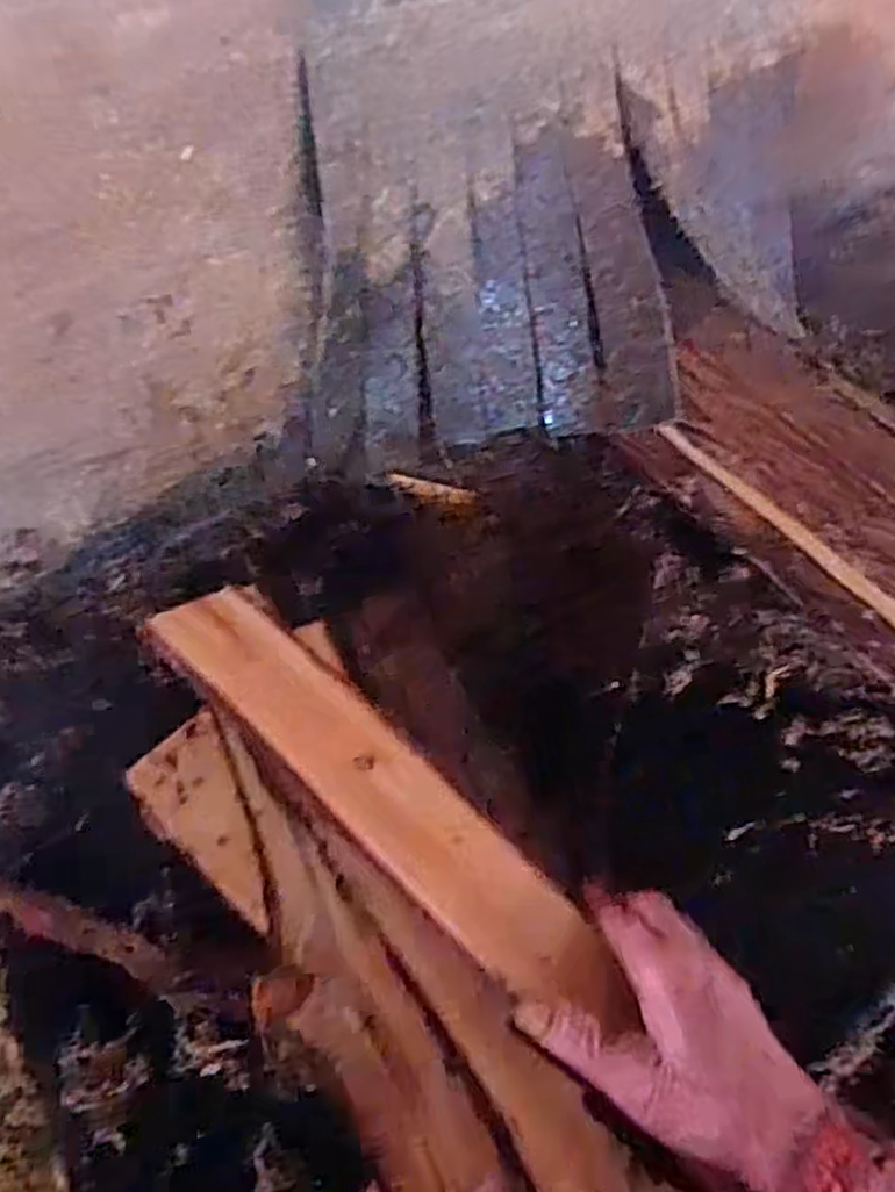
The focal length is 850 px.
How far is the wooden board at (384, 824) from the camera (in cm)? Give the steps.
Edge pixels: (189, 602), (622, 1028)
True span ≈ 32.4 cm
Span in the image = √((622 - 189)² + (1028 - 602)²) = 607 px
Distance from the camera = focal length × true span / span in the image = 850 × 32.4 / 607 = 45.4 cm
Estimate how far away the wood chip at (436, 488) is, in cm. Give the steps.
Edge pixels: (387, 480), (475, 500)
True span ≈ 7.0 cm
Span in the image = √((475 - 387)² + (500 - 480)²) = 90 px
Distance from the camera = focal length × true span / span in the image = 850 × 7.0 / 90 = 66.1 cm
